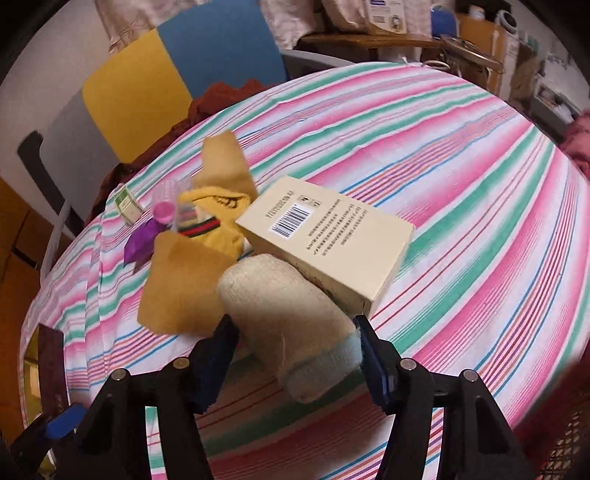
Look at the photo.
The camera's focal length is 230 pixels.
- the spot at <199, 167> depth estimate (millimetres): 275
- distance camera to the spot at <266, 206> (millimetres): 140
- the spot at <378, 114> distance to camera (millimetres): 248
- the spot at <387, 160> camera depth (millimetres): 204
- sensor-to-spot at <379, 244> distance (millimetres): 109
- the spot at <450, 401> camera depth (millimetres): 57
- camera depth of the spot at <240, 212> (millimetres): 184
